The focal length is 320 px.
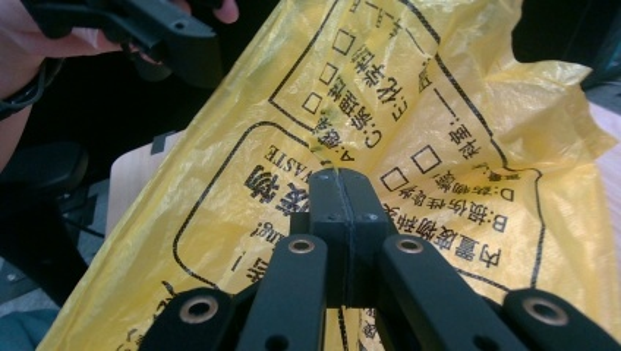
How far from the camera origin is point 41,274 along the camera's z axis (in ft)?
1.346

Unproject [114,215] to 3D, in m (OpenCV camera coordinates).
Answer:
(-0.250, 0.052, 0.406)

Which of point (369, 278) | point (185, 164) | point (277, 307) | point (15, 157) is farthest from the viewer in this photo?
point (15, 157)

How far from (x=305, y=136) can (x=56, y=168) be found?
1.156 feet

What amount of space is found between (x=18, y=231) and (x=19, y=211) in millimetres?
43

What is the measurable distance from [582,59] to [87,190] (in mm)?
2079

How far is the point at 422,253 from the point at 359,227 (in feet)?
0.049

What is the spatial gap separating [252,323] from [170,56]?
96 millimetres

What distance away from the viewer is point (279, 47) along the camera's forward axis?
128mm

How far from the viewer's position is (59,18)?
12.1cm

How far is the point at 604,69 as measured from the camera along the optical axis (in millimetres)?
1217

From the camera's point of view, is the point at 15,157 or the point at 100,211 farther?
the point at 100,211

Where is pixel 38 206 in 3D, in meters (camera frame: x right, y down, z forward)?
(-0.303, 0.036, 0.354)

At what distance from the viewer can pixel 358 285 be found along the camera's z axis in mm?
78

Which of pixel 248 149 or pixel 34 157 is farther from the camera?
pixel 34 157

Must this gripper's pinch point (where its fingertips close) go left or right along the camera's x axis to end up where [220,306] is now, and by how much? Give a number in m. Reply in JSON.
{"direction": "left", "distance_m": 0.024}

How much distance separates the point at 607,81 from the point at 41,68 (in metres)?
1.774

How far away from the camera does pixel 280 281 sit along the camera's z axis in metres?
0.058

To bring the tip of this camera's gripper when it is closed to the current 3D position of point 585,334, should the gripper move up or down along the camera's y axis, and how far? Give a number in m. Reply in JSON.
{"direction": "down", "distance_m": 0.018}

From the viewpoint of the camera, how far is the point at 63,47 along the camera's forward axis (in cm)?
19.6

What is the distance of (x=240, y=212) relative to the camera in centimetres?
12.0

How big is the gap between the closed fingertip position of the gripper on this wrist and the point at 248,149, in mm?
40

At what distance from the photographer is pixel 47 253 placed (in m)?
0.404

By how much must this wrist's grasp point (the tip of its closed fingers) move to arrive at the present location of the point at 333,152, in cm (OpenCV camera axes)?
(0.0, -1.5, 1.4)

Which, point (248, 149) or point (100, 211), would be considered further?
point (100, 211)

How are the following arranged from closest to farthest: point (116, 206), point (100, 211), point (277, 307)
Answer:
point (277, 307)
point (116, 206)
point (100, 211)

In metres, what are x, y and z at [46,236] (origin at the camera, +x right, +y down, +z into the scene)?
(-0.326, 0.076, 0.391)
